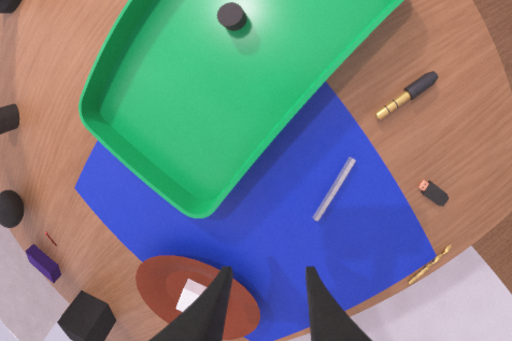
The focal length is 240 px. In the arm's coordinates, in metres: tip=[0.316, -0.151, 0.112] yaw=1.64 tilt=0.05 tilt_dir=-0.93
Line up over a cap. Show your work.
Cap: at (231, 16)
Going straight down, the gripper lands at: (276, 212)
Error right in the picture ≈ -0.023 m
Error up in the picture ≈ 0.142 m
Picture right, in the arm's axes = (cos(yaw), sin(yaw)) = (cos(1.64), sin(1.64)) = (-0.069, 0.998)
Picture up, in the arm's axes = (-sin(yaw), cos(yaw)) = (-0.998, -0.069)
Move = error right * picture right + error up * picture up = -0.023 * (-0.069, 0.998) + 0.142 * (-0.998, -0.069) = (-0.140, -0.033) m
New position = tip + move = (0.316, -0.151) + (-0.140, -0.033) = (0.176, -0.184) m
Length of the move = sqrt((-0.140)^2 + (-0.033)^2) = 0.144 m
Lined up before moving (within 0.02 m)? 0.144 >= 0.02, so no
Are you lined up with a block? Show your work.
Block: at (189, 294)
Going straight down, the gripper lands at: (276, 212)
Error right in the picture ≈ -0.088 m
Error up in the picture ≈ -0.085 m
Picture right, in the arm's axes = (cos(yaw), sin(yaw)) = (cos(1.64), sin(1.64)) = (-0.069, 0.998)
Picture up, in the arm's axes = (-sin(yaw), cos(yaw)) = (-0.998, -0.069)
Move = error right * picture right + error up * picture up = -0.088 * (-0.069, 0.998) + (-0.085) * (-0.998, -0.069) = (0.091, -0.082) m
New position = tip + move = (0.316, -0.151) + (0.091, -0.082) = (0.407, -0.233) m
Length of the move = sqrt(0.091^2 + (-0.082)^2) = 0.122 m
Lined up (within 0.02 m)? 0.122 >= 0.02, so no
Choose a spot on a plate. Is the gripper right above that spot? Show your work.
Plate: at (170, 281)
Going straight down, the gripper lands at: (276, 212)
Error right in the picture ≈ -0.117 m
Error up in the picture ≈ -0.088 m
Picture right, in the arm's axes = (cos(yaw), sin(yaw)) = (cos(1.64), sin(1.64)) = (-0.069, 0.998)
Picture up, in the arm's axes = (-sin(yaw), cos(yaw)) = (-0.998, -0.069)
Move = error right * picture right + error up * picture up = -0.117 * (-0.069, 0.998) + (-0.088) * (-0.998, -0.069) = (0.096, -0.111) m
New position = tip + move = (0.316, -0.151) + (0.096, -0.111) = (0.412, -0.262) m
Length of the move = sqrt(0.096^2 + (-0.111)^2) = 0.147 m
Lined up (within 0.02 m)? 0.147 >= 0.02, so no
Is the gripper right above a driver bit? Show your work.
Driver bit: at (335, 188)
Going straight down, the gripper lands at: (276, 212)
Error right in the picture ≈ 0.045 m
Error up in the picture ≈ 0.023 m
Picture right, in the arm's axes = (cos(yaw), sin(yaw)) = (cos(1.64), sin(1.64)) = (-0.069, 0.998)
Picture up, in the arm's axes = (-sin(yaw), cos(yaw)) = (-0.998, -0.069)
Move = error right * picture right + error up * picture up = 0.045 * (-0.069, 0.998) + 0.023 * (-0.998, -0.069) = (-0.026, 0.043) m
New position = tip + move = (0.316, -0.151) + (-0.026, 0.043) = (0.290, -0.108) m
Length of the move = sqrt((-0.026)^2 + 0.043^2) = 0.050 m
Lined up (within 0.02 m)? 0.050 >= 0.02, so no
